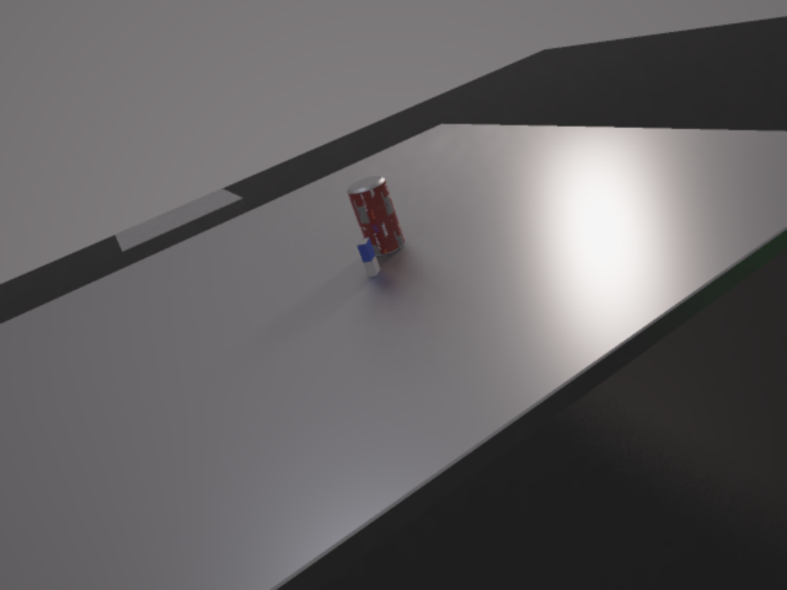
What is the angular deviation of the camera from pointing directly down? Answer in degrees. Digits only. 64
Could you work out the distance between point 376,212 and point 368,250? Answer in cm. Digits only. 7.8
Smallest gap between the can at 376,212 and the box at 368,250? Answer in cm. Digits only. 4.7
